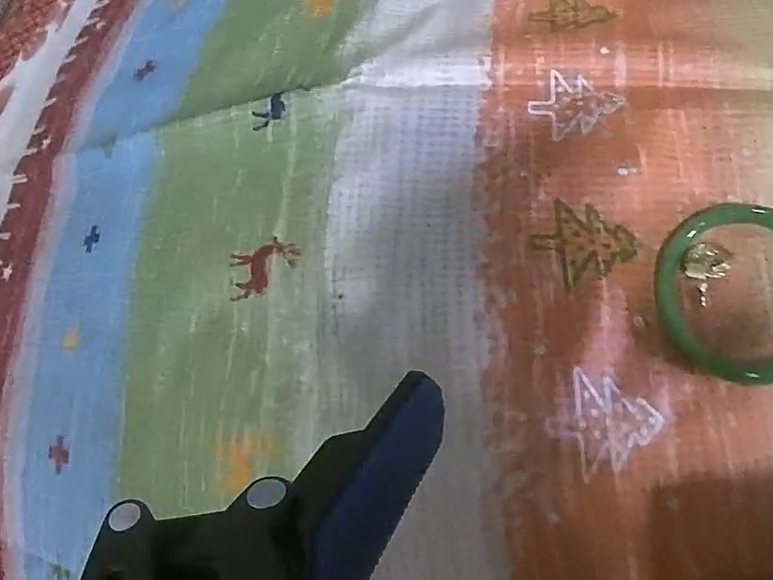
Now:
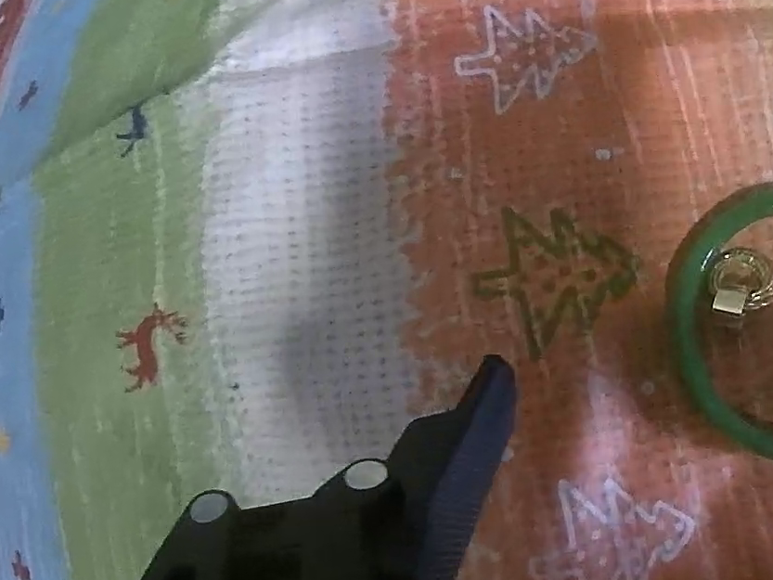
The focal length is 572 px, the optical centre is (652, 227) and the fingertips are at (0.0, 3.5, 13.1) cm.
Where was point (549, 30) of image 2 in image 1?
[592, 91]
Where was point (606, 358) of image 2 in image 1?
[614, 296]
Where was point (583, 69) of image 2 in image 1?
[613, 118]
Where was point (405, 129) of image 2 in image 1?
[490, 142]
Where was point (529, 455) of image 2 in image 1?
[554, 350]
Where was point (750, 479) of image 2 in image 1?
[704, 394]
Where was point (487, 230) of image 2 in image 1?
[543, 210]
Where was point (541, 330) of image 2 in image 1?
[572, 274]
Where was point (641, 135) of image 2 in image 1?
[648, 163]
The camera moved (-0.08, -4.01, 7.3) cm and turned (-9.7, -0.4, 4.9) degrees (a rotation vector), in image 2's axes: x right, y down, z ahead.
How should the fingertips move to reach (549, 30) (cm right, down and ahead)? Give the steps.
In image 1: (592, 91)
Lens distortion: too large to triangulate
Depth by eye ~ 16.0 cm
Right of the camera ~ -3.0 cm
Down from the camera ~ -5.8 cm
Offset = (right, down, depth) - fingertips = (-3.0, -5.8, 16.0) - (0.0, 3.5, 13.1) = (-3.0, -9.3, 2.9) cm
Is that point where the fingertips would close? no
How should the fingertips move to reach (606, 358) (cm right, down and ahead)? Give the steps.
In image 1: (614, 296)
Lens distortion: small
Corrected for the turn = (614, 296) rotated by (9.7, 0.4, -4.9) degrees = (620, 202)
Shift in y = 202 - 358 = -156 px
Pixels from centre = 202 - 227 = -25 px
Depth = (focal length * move down - pixels from centre * move ahead) / shift = (572 * (-4.01) - (-25) * 7.3) / (-156) = (-2293.72 - (-182.5)) / (-156) = -2111.22 / (-156) = 13.5 cm
Right of the camera = (x - centre x) * depth / focal length = (606 - 652) * 13.5 / 572 = -1.1 cm
Down from the camera = (y - centre y) * depth / focal length = (358 - 227) * 13.5 / 572 = 3.1 cm
Offset = (right, down, depth) - fingertips = (-1.1, 3.1, 13.5) - (0.0, 3.5, 13.1) = (-1.1, -0.4, 0.4) cm
Is that point where the fingertips would close? maybe
